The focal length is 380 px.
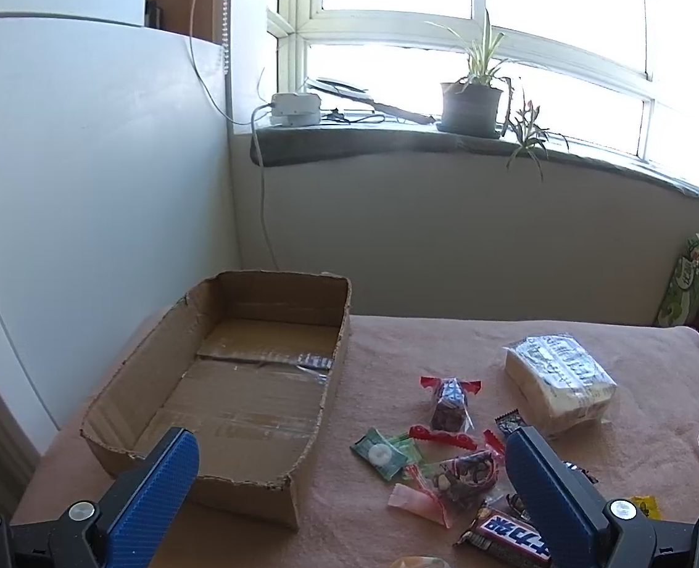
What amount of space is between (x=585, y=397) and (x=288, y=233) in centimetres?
65.7

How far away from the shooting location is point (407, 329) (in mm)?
420

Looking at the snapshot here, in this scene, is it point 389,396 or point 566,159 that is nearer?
point 389,396

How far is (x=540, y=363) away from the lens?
1.038 ft

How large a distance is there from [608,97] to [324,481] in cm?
181.7

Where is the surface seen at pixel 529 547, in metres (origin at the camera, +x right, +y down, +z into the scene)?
(0.112, 0.159, 0.172)

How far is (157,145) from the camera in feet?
1.511

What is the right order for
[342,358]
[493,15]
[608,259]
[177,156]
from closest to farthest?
[342,358] < [177,156] < [608,259] < [493,15]

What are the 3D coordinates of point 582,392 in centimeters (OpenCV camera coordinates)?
(19.9, 8.8, 27.1)

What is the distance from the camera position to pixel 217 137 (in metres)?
0.671

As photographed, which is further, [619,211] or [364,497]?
[619,211]

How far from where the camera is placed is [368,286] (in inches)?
33.03

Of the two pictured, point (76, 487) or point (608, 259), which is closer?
point (76, 487)

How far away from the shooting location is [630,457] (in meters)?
0.242

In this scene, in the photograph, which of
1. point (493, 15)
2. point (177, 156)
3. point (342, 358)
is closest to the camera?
point (342, 358)

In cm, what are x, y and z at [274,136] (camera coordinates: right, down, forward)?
(-14.9, -29.9, 71.9)

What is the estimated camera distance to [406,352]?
384 millimetres

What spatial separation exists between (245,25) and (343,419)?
0.846 m

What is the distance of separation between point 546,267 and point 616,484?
0.665 m

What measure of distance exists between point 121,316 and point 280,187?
451mm

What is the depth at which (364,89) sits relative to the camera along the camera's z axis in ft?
4.074

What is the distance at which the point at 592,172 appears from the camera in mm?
706

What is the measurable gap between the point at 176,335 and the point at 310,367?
0.137 m
